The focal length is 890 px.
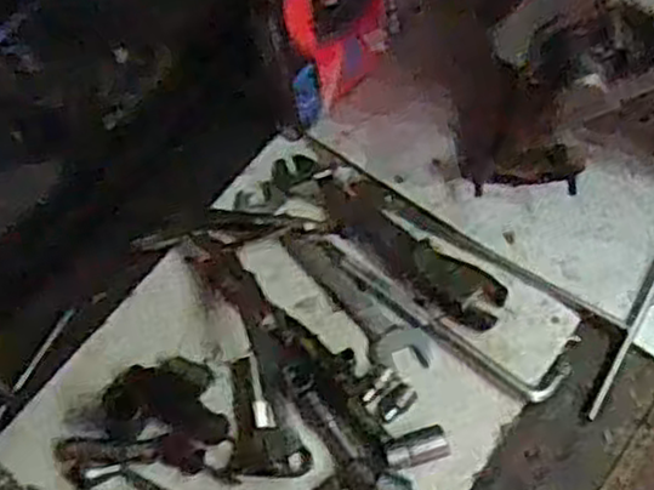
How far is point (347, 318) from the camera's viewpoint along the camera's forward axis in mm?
842

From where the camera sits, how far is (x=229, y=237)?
2.749 feet

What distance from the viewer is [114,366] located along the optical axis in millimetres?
800

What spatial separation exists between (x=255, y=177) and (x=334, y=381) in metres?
0.239

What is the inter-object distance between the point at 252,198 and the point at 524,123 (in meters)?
0.280

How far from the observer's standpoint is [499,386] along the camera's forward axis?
2.694 feet

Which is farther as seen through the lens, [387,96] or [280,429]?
[387,96]

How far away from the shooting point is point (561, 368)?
83.5 centimetres

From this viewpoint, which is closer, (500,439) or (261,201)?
(500,439)

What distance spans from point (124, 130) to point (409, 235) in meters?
0.304

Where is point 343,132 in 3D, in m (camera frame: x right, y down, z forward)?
(0.018, -0.119, 0.948)

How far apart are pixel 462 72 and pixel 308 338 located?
13.07 inches

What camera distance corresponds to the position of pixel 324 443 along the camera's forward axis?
2.579 ft

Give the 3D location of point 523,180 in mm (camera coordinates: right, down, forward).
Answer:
(198, -66, 907)

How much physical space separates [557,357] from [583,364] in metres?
0.024

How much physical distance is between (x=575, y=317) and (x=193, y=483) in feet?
1.283

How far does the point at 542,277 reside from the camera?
0.880 meters

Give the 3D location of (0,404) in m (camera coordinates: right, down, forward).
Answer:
(-0.292, 0.143, 0.786)

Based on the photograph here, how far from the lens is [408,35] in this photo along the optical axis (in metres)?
0.966

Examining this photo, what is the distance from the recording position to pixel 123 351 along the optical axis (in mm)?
806
